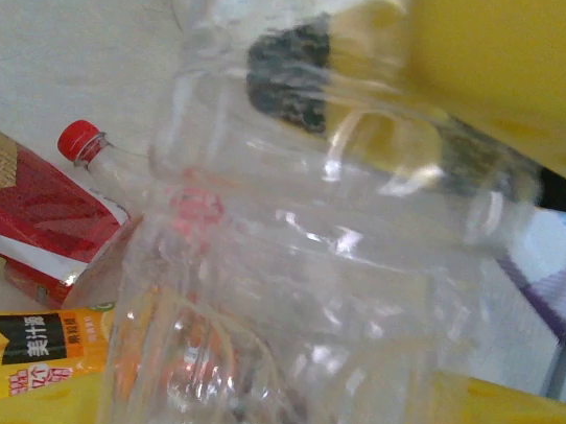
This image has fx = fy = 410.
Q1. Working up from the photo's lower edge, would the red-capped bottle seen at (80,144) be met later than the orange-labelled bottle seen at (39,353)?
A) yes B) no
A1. A

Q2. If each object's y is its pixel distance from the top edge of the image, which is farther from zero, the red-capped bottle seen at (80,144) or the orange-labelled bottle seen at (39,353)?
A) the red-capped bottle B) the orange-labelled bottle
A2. B

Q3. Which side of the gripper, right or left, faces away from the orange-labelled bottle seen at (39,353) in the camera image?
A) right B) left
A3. A

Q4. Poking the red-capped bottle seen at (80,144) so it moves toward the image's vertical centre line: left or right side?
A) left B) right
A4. A

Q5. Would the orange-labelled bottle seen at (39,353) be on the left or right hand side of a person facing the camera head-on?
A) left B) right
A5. B

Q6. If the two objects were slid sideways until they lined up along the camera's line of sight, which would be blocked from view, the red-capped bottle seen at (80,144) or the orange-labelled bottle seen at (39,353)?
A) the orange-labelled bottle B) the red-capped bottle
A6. B

